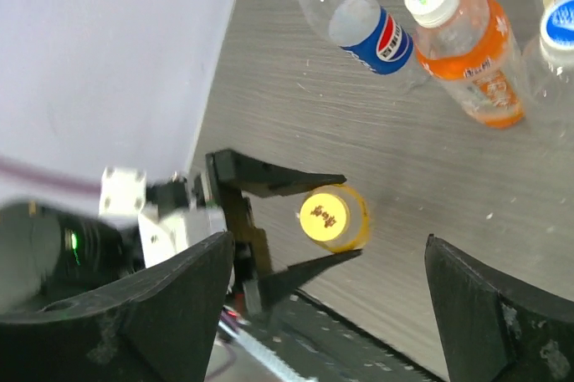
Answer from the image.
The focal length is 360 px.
In image terms, the vertical direction the orange-drink bottle at 466,43 must move to reach the yellow-orange juice bottle at 335,219 is down.
Horizontally, the orange-drink bottle at 466,43 falls on this side of the gripper in the photo: right
Taking the yellow-orange juice bottle at 335,219 as reference, the orange-drink bottle at 466,43 appears on the right side in the photo.
